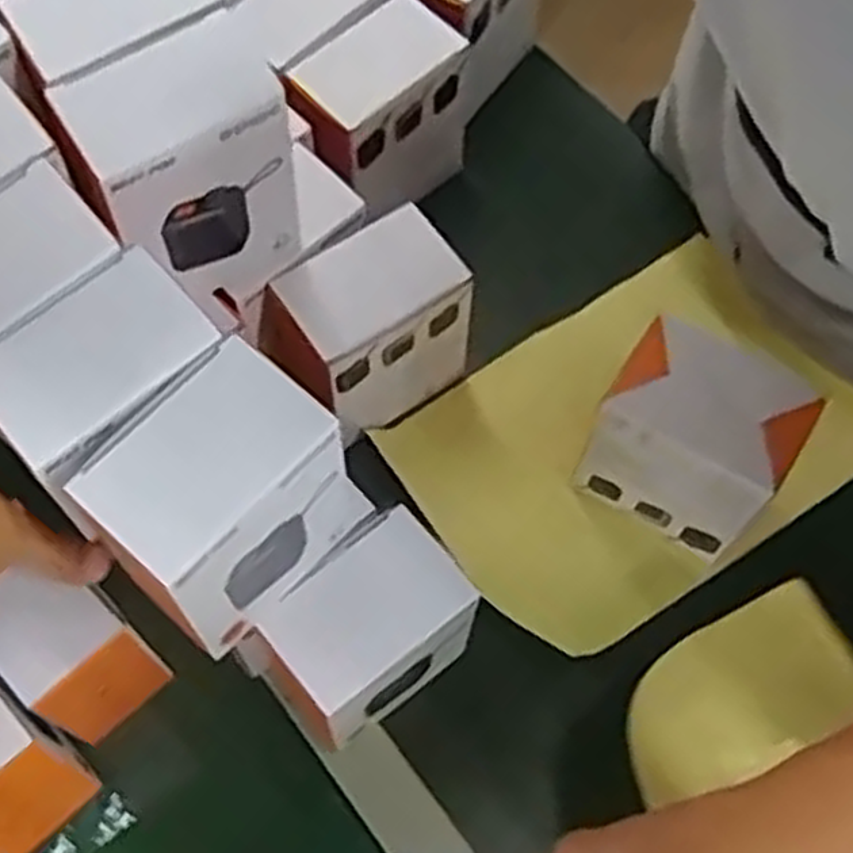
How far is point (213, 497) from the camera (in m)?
0.423
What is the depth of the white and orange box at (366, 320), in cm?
61.4
